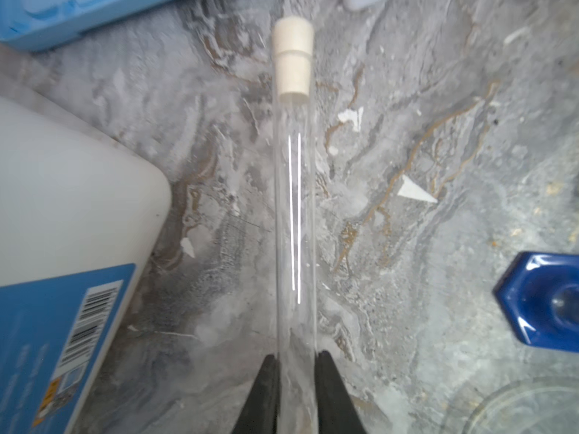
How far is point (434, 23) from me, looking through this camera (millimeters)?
about 127mm

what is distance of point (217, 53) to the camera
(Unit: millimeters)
about 157mm

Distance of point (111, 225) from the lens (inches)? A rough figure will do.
about 5in

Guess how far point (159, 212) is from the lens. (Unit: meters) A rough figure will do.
about 0.14m

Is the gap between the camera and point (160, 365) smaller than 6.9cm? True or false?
false

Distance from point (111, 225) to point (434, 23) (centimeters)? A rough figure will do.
about 18cm

